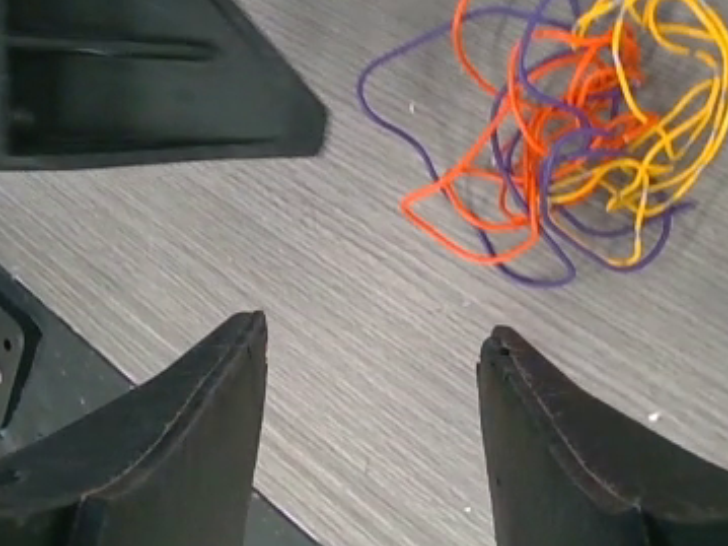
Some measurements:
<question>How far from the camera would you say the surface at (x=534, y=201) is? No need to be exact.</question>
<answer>25 cm.</answer>
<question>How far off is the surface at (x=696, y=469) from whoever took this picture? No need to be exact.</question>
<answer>8 cm.</answer>
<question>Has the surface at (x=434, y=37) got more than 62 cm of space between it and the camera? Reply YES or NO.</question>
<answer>NO.</answer>
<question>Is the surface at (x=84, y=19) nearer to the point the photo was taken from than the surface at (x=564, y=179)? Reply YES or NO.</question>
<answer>YES.</answer>
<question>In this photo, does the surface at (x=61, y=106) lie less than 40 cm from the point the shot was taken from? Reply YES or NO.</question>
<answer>YES.</answer>
